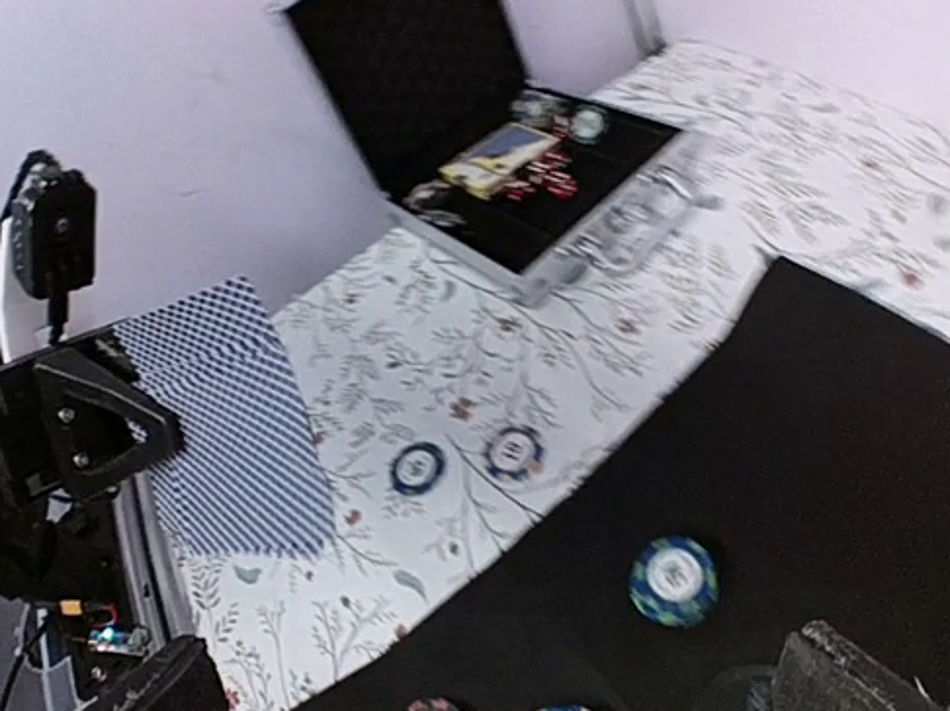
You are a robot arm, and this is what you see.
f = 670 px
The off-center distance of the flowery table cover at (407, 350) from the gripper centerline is 0.065 metres to the left.
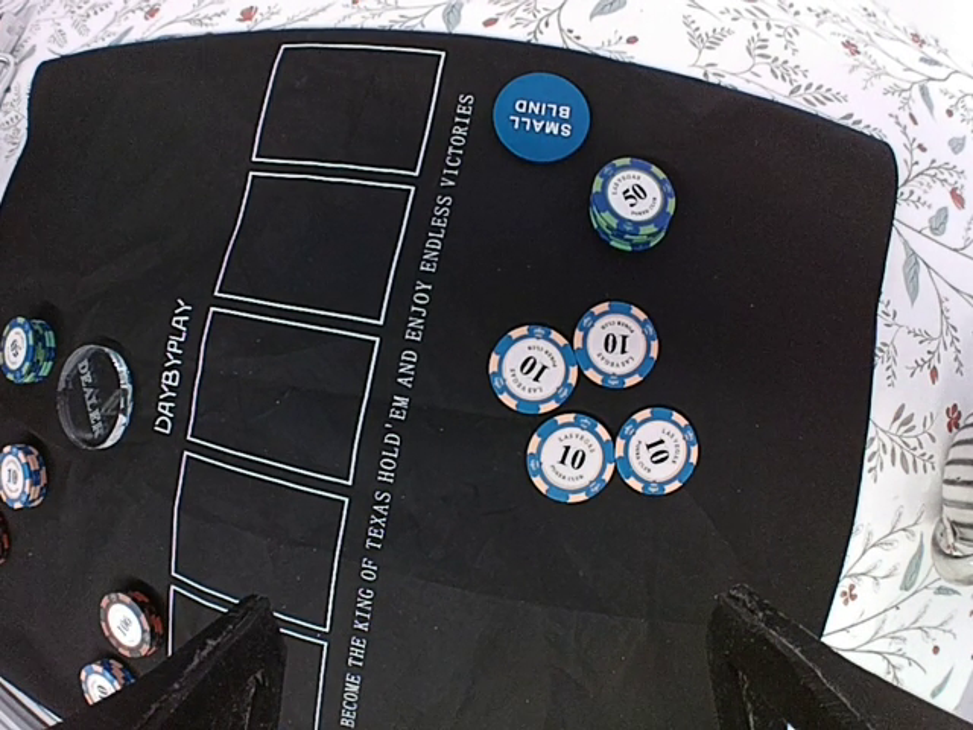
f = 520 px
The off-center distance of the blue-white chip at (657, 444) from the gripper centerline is 0.076 metres to the right.
